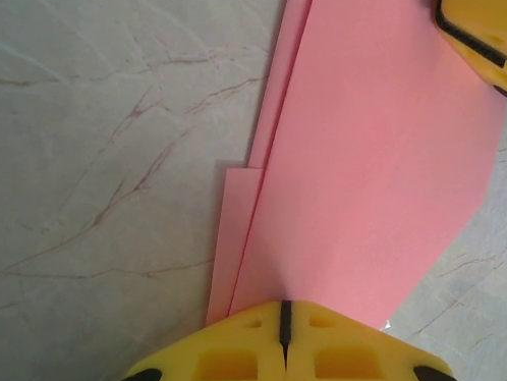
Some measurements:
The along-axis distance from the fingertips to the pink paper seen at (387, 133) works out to 3 cm.
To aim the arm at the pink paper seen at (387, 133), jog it 3 cm to the right and 4 cm up.
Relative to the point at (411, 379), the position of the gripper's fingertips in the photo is higher.
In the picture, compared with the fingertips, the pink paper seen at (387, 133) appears higher.
